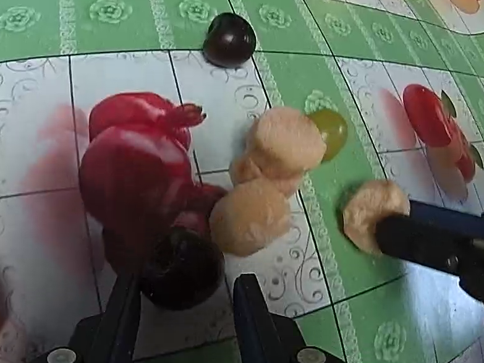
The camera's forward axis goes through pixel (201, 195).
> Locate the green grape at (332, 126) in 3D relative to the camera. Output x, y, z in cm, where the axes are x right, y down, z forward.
(6.9, -2.8, 16.7)
